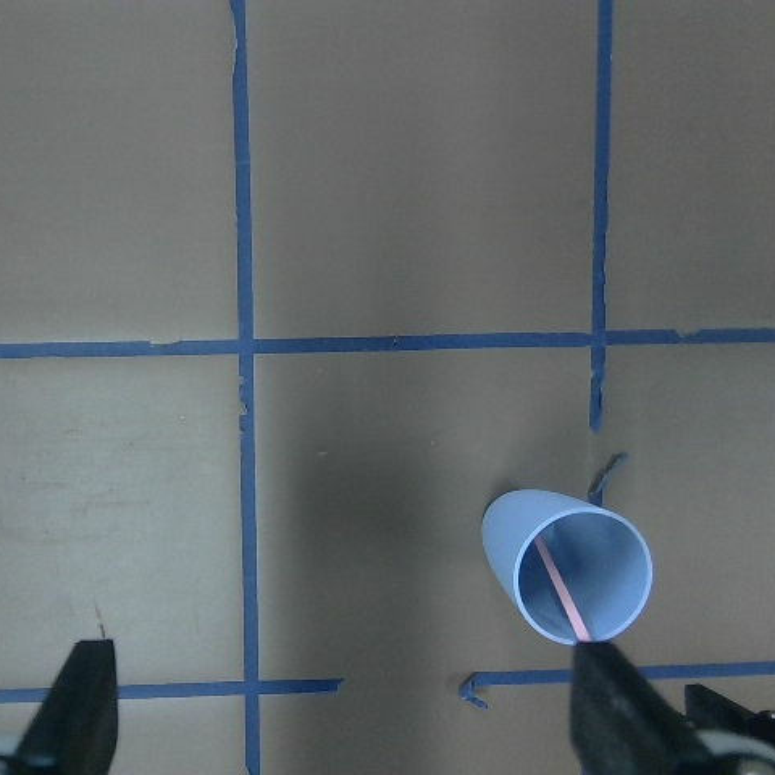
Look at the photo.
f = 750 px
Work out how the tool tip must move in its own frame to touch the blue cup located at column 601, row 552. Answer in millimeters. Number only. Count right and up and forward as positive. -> [188, -77, 300]
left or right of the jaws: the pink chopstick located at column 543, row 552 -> right
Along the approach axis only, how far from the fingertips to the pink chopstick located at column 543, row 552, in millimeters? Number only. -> 330
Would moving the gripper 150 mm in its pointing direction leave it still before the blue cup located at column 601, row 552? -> yes
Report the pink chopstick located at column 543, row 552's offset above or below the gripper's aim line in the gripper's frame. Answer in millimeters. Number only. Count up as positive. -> -87
